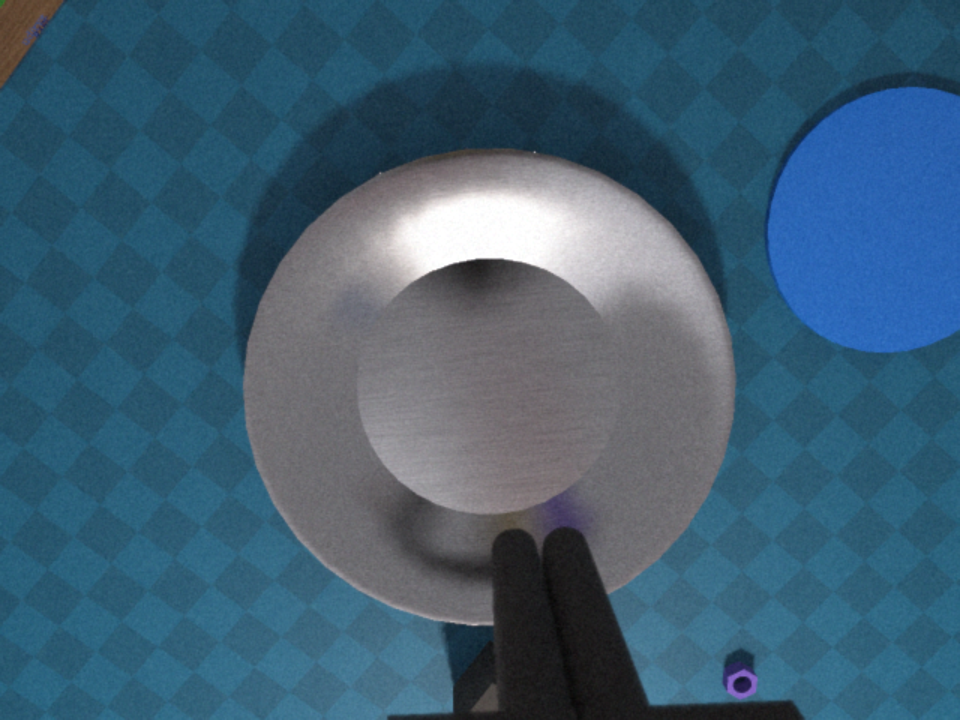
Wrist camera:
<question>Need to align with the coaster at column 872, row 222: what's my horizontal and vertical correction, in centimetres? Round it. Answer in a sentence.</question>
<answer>You'd go 15 centimetres right and 6 centimetres up.</answer>
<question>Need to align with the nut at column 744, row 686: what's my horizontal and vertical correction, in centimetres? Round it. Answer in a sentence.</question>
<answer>You'd go 11 centimetres right and 14 centimetres down.</answer>
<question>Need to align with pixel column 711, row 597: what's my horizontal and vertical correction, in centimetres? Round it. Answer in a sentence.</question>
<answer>You'd go 9 centimetres right and 10 centimetres down.</answer>
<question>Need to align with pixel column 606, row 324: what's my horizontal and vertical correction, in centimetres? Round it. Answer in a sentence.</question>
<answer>You'd go 4 centimetres right and 2 centimetres up.</answer>
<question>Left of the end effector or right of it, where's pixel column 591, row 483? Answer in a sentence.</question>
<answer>That's right.</answer>
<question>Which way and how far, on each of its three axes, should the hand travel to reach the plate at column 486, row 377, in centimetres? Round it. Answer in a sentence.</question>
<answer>Shift 0 centimetres left, 0 centimetres up and 20 centimetres forward.</answer>
